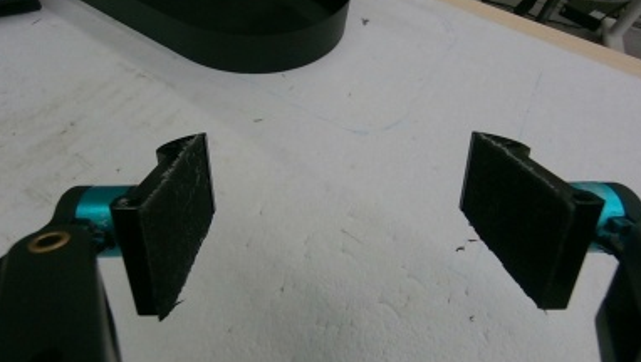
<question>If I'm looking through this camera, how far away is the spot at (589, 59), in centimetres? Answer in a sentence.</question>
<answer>The spot at (589, 59) sits 30.8 centimetres from the camera.</answer>
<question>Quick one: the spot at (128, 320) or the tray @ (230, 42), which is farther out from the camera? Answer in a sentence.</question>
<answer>Between the tray @ (230, 42) and the spot at (128, 320), the one lying at greater depth is the tray @ (230, 42).</answer>
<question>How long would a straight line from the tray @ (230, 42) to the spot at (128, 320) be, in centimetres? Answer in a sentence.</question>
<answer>The spot at (128, 320) lies at a distance from the tray @ (230, 42) of about 17.1 centimetres.</answer>
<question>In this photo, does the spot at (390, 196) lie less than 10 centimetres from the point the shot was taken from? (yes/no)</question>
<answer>no</answer>
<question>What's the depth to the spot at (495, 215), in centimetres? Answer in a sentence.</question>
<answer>From the lens, the spot at (495, 215) is about 9.9 centimetres away.</answer>
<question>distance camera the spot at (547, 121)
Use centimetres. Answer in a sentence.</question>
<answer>The estimated depth of the spot at (547, 121) from the camera is 25.4 centimetres.</answer>
